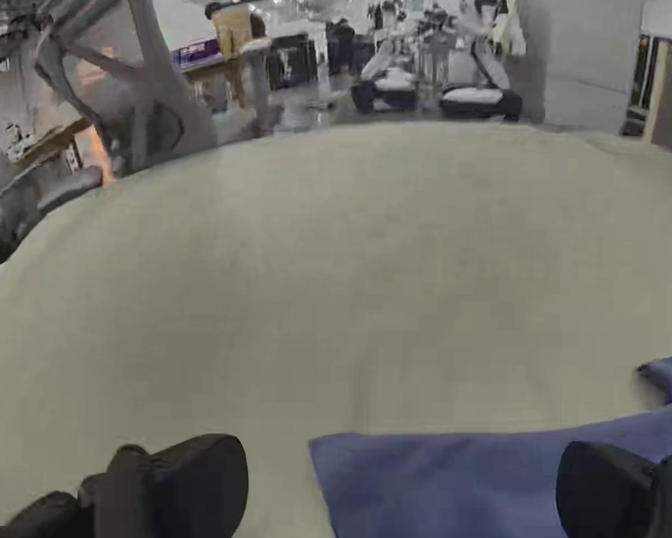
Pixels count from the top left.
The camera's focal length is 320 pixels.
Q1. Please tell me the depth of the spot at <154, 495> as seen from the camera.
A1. 5.3 centimetres

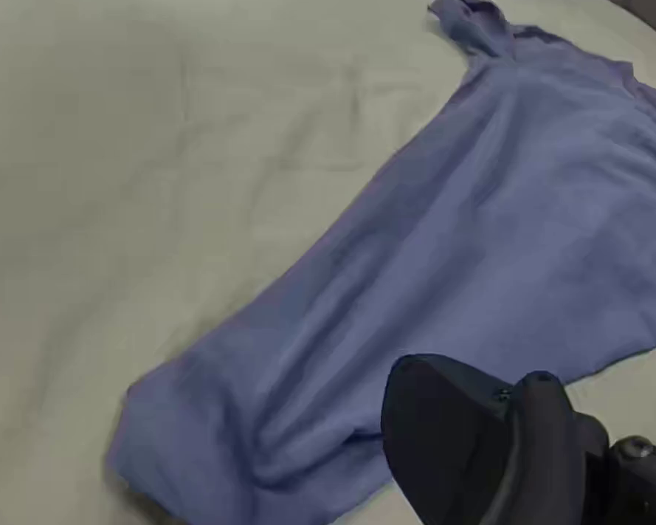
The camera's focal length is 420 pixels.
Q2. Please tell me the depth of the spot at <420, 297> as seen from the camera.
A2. 20.2 centimetres

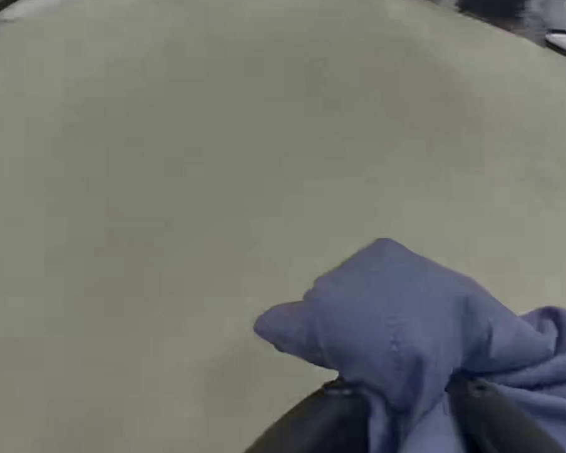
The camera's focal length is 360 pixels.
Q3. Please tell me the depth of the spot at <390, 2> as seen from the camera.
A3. 67.6 centimetres

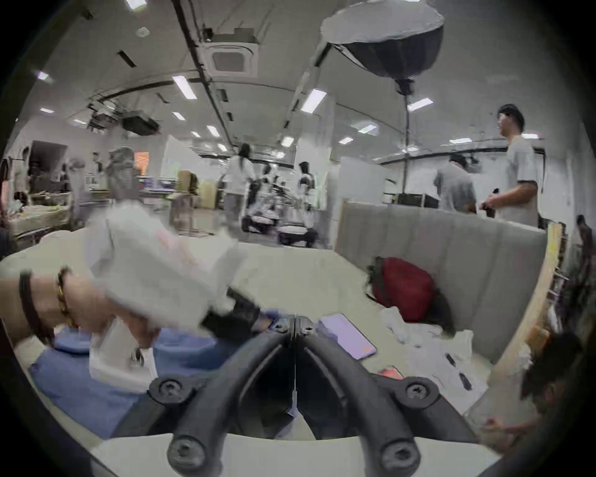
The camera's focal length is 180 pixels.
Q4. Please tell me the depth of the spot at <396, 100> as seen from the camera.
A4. 401.2 centimetres

